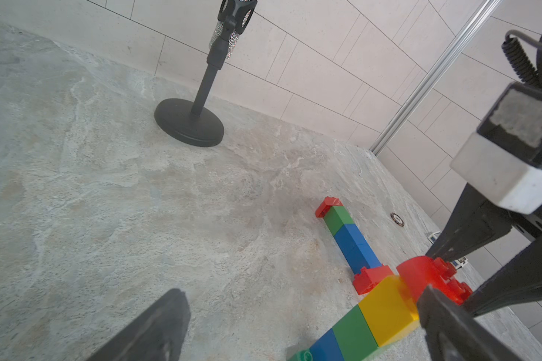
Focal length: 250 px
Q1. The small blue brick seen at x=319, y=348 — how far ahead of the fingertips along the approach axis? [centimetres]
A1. about 6.7 cm

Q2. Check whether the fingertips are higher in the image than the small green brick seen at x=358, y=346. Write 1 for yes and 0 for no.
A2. 1

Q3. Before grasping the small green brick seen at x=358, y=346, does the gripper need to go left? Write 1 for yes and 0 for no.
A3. 0

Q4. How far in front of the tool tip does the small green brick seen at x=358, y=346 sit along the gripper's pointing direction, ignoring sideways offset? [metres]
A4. about 0.052 m

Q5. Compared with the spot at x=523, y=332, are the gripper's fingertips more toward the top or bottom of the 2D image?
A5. top

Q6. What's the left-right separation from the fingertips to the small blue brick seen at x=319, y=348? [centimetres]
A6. right 1.3 cm

